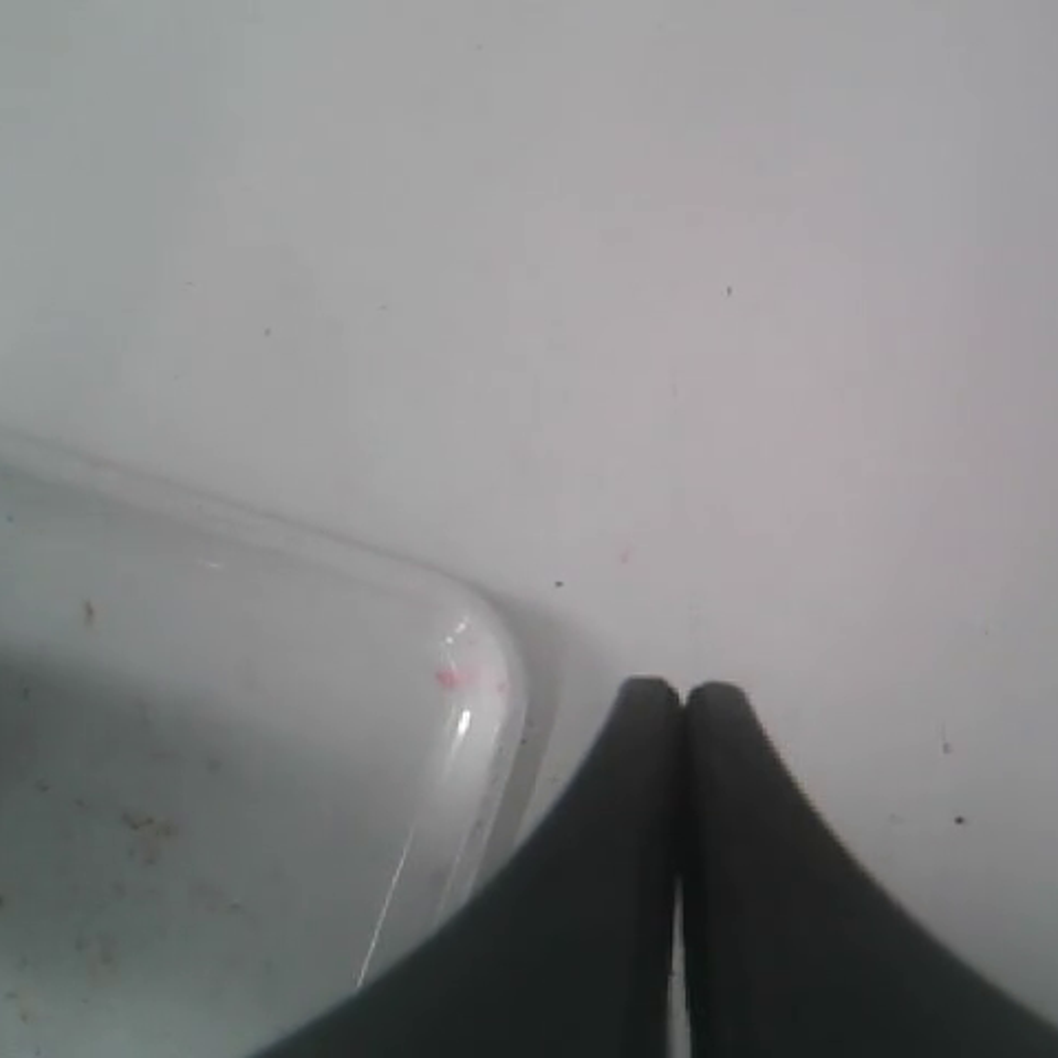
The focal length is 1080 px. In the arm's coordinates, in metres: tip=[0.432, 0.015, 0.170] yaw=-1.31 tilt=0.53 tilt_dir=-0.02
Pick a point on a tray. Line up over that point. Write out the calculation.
Tray: pixel (457, 660)
Going straight down, the gripper lands at: (563, 696)
Offset right in the image ≈ -0.027 m
Offset up in the image ≈ 0.009 m
Image right, in the arm's axes = (cos(yaw), sin(yaw)) = (cos(-1.31), sin(-1.31)) = (0.258, -0.966)
Image up, in the arm's axes = (-sin(yaw), cos(yaw)) = (0.966, 0.258)
Move = offset right × image right + offset up × image up = -0.027 × (0.258, -0.966) + 0.009 × (0.966, 0.258) = (0.002, 0.028) m
Target = tip + move = (0.432, 0.015) + (0.002, 0.028) = (0.434, 0.043) m
Length of the move = √(0.002² + 0.028²) = 0.028 m
Lined up to begin with (within 0.02 m)? 0.028 ≥ 0.02, so no
